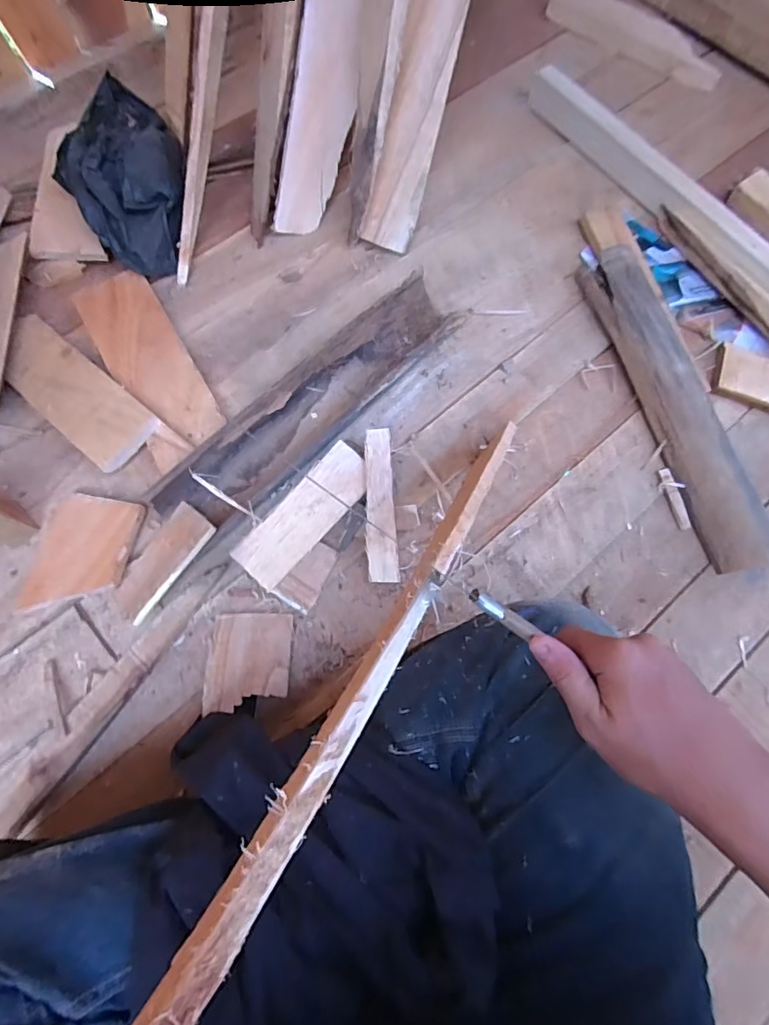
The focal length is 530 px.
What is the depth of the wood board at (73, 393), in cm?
63.3
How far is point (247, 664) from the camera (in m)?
0.54
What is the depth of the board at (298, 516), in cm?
58.5
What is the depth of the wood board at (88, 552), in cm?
58.3
